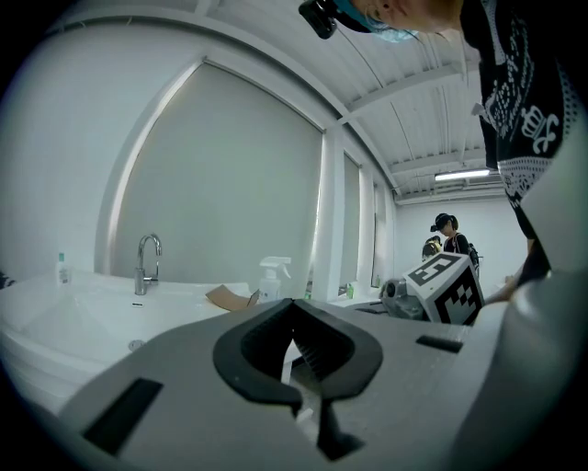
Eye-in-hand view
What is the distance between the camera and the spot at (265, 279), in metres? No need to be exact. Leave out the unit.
0.37
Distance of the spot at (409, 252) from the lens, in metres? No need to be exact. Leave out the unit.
2.90
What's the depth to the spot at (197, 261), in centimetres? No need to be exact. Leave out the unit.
75
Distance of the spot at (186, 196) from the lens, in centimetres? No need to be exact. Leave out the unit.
71
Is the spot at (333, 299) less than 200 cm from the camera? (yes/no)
yes
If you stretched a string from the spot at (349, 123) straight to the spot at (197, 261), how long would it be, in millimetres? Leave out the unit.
2668
